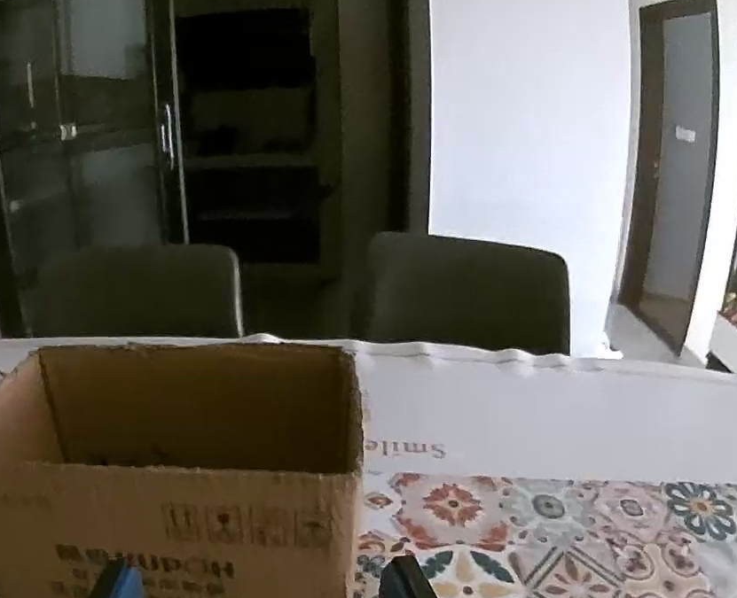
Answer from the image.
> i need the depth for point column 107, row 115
1.53 meters.
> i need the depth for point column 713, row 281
2.56 meters.
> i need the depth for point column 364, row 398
0.61 meters.
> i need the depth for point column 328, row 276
1.85 meters.
